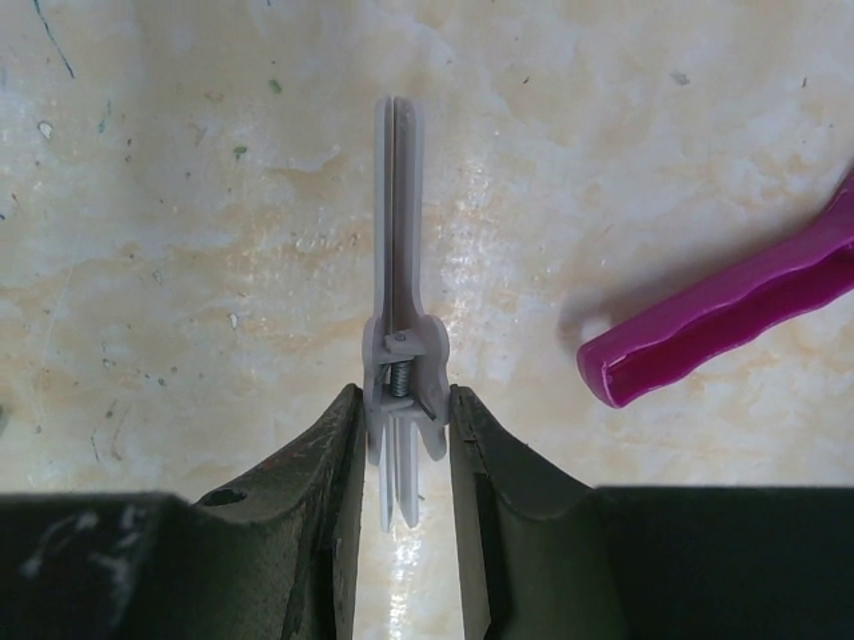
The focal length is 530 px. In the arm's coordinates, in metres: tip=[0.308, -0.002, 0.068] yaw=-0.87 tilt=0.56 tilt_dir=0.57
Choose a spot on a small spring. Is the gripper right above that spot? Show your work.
Small spring: at (402, 370)
Spot straight below the gripper: (413, 395)
Error right in the picture: about -0.003 m
Error up in the picture: about 0.012 m
Picture right, in the arm's axes = (cos(yaw), sin(yaw)) = (cos(-0.87), sin(-0.87)) = (0.645, -0.764)
Picture up, in the arm's axes = (-sin(yaw), cos(yaw)) = (0.764, 0.645)
Move = error right * picture right + error up * picture up = -0.003 * (0.645, -0.764) + 0.012 * (0.764, 0.645) = (0.007, 0.010) m
Target = tip + move = (0.308, -0.002) + (0.007, 0.010) = (0.315, 0.008) m
Distance to move = sqrt(0.007^2 + 0.010^2) = 0.012 m
Lined up (within 0.02 m)? 0.012 < 0.02, so yes
